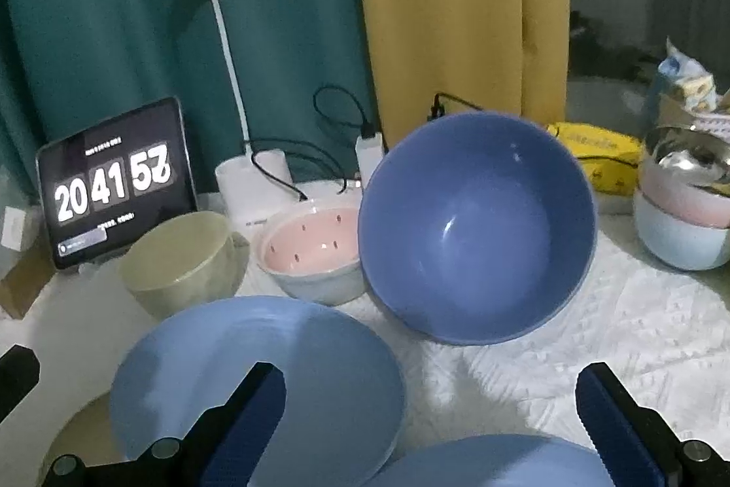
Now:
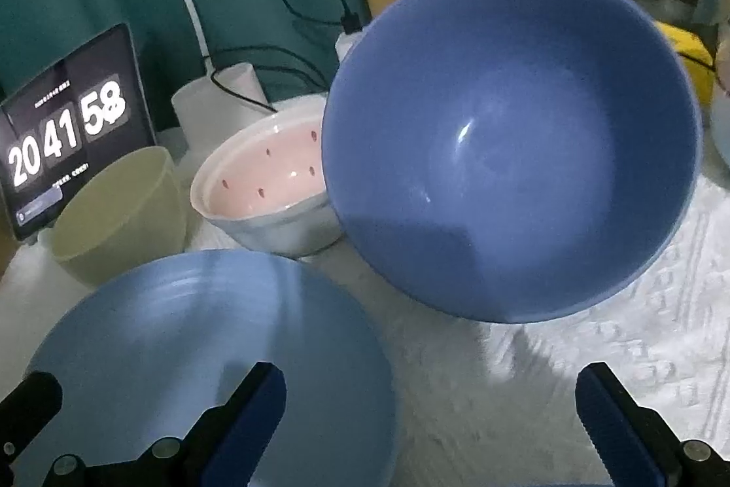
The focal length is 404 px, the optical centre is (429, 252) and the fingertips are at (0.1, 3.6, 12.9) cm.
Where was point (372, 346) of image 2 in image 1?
[385, 365]
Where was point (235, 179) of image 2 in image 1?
[279, 246]
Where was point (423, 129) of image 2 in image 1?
[423, 222]
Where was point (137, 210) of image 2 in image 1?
[208, 261]
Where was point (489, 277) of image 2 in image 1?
[463, 319]
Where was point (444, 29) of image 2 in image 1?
[441, 155]
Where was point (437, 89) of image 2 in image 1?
[434, 195]
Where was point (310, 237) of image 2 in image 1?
[341, 291]
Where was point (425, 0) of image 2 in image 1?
[429, 136]
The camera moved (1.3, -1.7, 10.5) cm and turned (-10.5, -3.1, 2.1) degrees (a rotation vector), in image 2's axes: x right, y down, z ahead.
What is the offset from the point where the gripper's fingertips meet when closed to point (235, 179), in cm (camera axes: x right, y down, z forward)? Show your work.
Match in image 1: (279, 246)
Lens distortion: too large to triangulate
Depth ≈ 25.4 cm
Right of the camera ≈ -13.4 cm
Down from the camera ≈ -5.0 cm
From the fingertips = (right, down, depth) - fingertips = (-13.4, -5.0, 25.4) - (0.1, 3.6, 12.9) = (-13.5, -8.6, 12.5) cm
Between the fingers? no
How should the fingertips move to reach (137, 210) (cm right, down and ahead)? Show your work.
Match in image 1: (208, 261)
Lens distortion: too large to triangulate
Depth ≈ 19.8 cm
Right of the camera ≈ -17.8 cm
Down from the camera ≈ -2.6 cm
From the fingertips = (right, down, depth) - fingertips = (-17.8, -2.6, 19.8) - (0.1, 3.6, 12.9) = (-17.9, -6.2, 6.9) cm
Between the fingers? no
